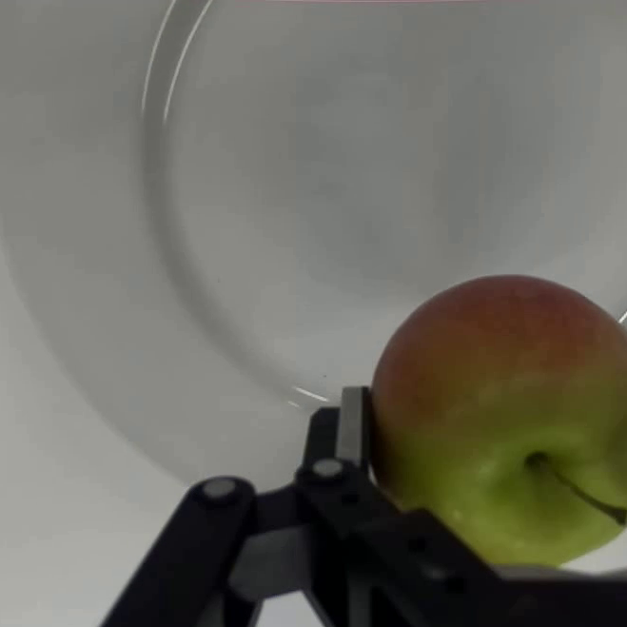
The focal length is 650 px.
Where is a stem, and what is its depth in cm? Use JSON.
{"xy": [537, 460], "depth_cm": 14.0}
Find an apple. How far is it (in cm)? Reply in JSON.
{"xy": [520, 407], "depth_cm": 13.4}
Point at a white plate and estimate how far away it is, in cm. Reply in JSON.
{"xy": [376, 150], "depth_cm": 20.4}
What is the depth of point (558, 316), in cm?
14.2
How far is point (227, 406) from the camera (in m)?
0.219
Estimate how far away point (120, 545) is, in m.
0.251
